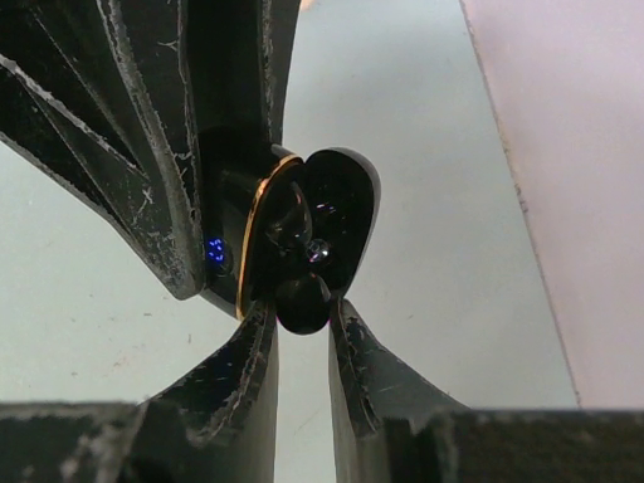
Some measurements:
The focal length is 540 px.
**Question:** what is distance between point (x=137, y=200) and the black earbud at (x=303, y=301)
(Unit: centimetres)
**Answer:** 4.8 centimetres

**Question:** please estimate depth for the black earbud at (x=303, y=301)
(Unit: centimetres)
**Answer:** 13.8 centimetres

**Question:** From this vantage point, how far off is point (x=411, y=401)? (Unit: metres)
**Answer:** 0.078 metres

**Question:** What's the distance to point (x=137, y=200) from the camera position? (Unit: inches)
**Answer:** 5.0 inches

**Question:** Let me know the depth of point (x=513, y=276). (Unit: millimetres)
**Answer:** 659 millimetres

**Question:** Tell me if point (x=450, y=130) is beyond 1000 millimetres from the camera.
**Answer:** no

